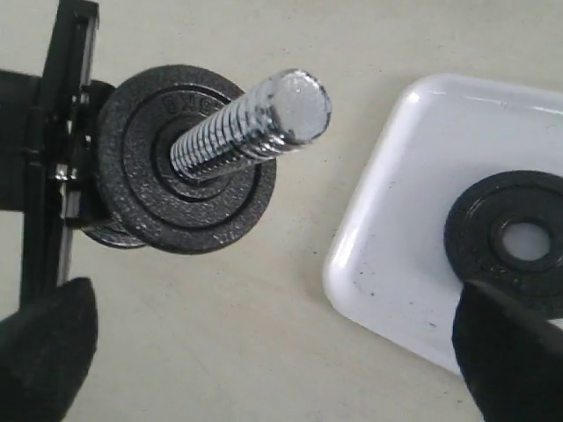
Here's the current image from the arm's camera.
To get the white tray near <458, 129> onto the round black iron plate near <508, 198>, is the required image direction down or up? down
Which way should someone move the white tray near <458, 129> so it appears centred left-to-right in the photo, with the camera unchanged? left
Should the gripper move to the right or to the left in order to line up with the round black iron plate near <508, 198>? right
